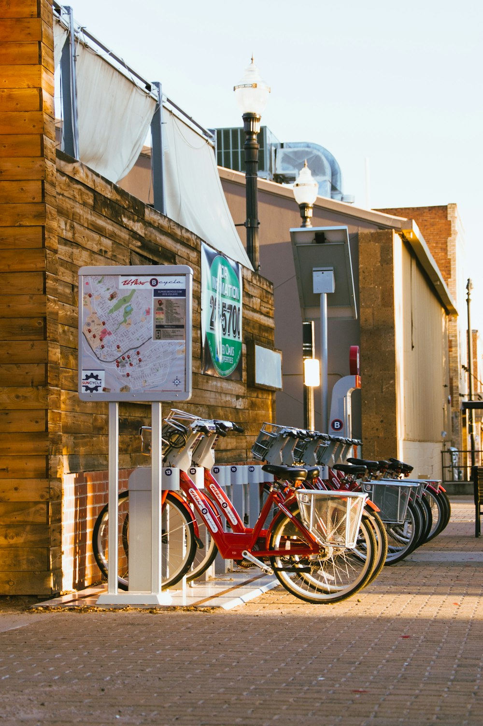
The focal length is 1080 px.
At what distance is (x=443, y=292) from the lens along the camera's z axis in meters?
37.1

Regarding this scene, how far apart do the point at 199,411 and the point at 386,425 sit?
35.9 ft

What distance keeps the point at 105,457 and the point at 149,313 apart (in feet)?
6.11

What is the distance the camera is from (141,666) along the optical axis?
5.21 m

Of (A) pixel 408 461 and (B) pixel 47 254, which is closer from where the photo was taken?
(B) pixel 47 254

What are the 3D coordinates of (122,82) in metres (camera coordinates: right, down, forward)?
(-1.16, -2.74, 10.55)

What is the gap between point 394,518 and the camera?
985 cm

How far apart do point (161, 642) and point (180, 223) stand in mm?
7037

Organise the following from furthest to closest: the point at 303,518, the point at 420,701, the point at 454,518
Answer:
the point at 454,518 > the point at 303,518 > the point at 420,701

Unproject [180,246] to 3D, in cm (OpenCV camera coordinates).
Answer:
(-65, -123, 1145)

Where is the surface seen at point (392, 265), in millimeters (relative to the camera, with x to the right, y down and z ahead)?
(3185, -2053, 22734)

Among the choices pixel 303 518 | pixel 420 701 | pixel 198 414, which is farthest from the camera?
pixel 198 414

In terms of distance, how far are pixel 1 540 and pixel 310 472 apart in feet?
7.32

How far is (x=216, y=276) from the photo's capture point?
1265 centimetres

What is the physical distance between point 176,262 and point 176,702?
720cm

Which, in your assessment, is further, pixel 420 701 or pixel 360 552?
pixel 360 552

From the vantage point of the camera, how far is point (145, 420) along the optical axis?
9.97 metres

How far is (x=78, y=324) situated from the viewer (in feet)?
25.0

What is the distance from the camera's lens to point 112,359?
7.46 meters

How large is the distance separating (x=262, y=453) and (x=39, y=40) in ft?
12.7

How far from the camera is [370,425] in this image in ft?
73.3

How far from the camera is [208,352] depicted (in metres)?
12.3

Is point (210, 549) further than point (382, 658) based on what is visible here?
Yes
